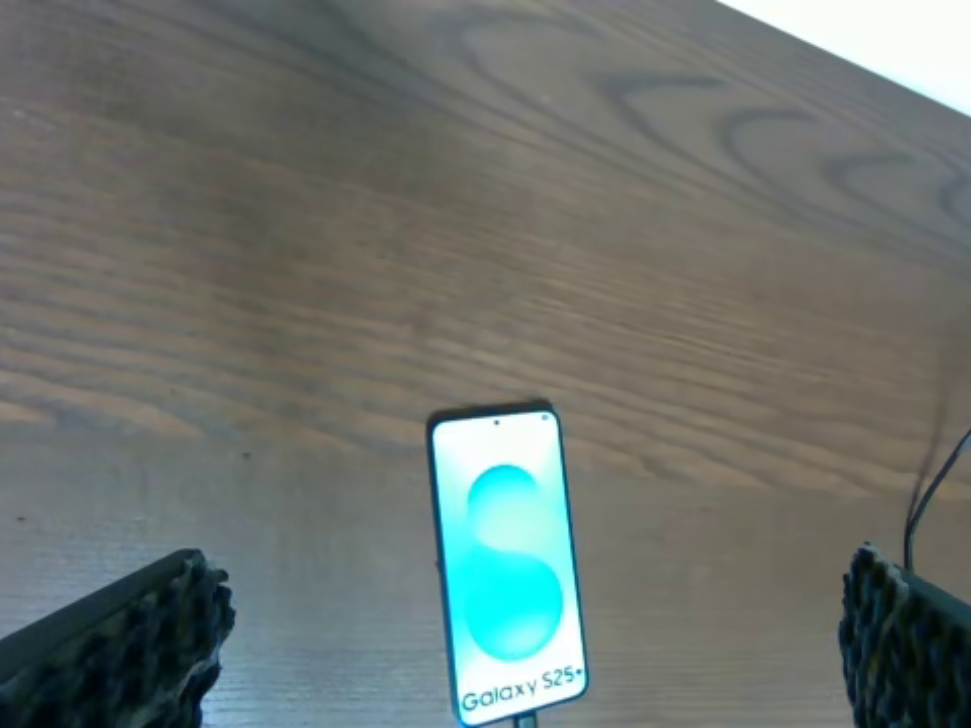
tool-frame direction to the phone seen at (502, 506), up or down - Down
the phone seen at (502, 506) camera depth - 13.8 in
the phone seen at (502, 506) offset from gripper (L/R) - Left 0.8 in
